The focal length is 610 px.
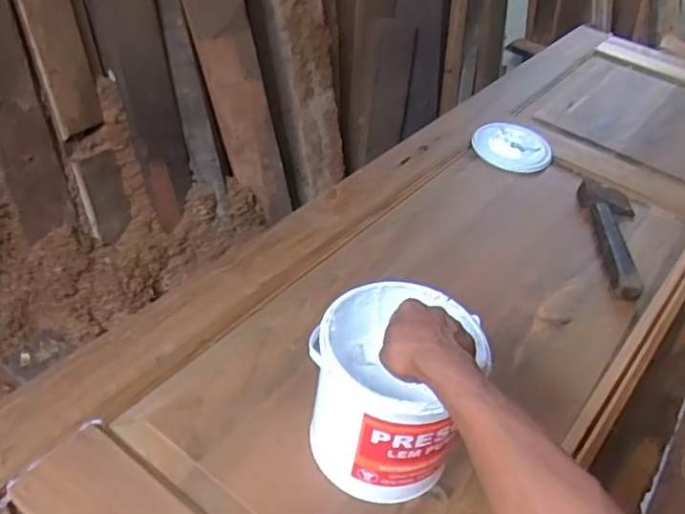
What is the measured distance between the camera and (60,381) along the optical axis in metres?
0.792

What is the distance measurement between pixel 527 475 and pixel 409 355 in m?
0.166

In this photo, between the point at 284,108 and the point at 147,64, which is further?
the point at 284,108

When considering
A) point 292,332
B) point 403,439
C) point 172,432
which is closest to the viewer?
point 403,439

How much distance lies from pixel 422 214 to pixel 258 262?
31.6 cm

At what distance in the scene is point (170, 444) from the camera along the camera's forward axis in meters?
0.745

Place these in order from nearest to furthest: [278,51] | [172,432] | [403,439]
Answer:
[403,439] → [172,432] → [278,51]

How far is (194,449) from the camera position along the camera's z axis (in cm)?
74.2

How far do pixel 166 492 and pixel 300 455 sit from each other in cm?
16.0

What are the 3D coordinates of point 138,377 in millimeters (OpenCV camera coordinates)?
(-268, 158, 806)

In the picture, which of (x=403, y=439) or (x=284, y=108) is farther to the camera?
(x=284, y=108)

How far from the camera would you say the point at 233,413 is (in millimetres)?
785

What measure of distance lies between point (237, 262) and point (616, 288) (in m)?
0.637

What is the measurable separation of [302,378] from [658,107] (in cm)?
122.3

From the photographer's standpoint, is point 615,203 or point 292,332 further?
point 615,203

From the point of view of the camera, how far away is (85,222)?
1.203 meters

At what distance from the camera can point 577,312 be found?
98.6 cm

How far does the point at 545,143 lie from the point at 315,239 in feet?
2.048

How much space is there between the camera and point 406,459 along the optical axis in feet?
2.163

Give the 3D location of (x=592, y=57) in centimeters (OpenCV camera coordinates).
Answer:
(72.0, -57.3, 176.8)

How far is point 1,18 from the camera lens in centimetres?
98.8

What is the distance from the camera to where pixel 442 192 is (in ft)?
3.873

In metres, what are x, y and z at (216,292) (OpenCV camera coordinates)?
(-0.192, 0.054, 0.934)
